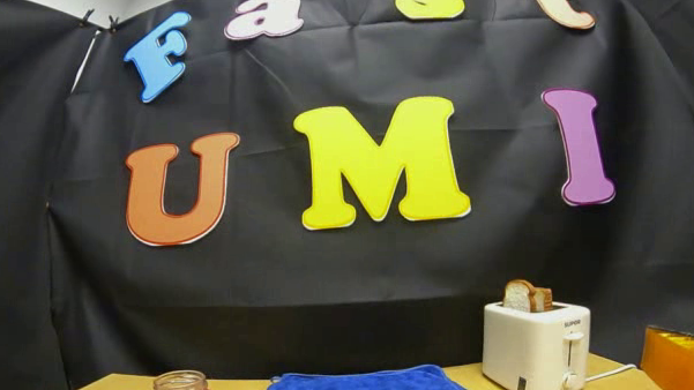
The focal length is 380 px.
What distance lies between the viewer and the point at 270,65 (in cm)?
85.7

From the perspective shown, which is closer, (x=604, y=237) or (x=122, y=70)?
(x=604, y=237)

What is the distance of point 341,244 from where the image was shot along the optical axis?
692 millimetres

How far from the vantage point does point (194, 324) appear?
2.183 ft

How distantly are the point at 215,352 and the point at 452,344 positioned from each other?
48.6 cm

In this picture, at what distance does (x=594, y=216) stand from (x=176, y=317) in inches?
37.45

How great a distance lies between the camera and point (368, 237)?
0.693m

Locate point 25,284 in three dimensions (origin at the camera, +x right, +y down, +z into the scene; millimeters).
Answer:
(-775, 193, 616)

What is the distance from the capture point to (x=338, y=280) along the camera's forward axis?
66.6 cm

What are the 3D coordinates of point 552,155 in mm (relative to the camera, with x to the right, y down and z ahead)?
(451, -122, 728)

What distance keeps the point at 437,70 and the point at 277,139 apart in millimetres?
404

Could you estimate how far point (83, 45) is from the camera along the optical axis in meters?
0.937

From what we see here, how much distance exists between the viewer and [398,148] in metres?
0.741

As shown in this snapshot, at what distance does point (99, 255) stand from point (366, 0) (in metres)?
1.004

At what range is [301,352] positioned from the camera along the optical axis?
64.4 cm

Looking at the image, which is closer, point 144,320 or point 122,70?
point 144,320

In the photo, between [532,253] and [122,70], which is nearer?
[532,253]

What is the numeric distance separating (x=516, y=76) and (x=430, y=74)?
0.218m

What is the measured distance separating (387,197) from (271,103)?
0.367 metres

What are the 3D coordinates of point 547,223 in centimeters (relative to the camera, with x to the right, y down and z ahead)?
(42.4, 4.7, 69.7)

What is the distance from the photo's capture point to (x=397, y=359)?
25.16 inches
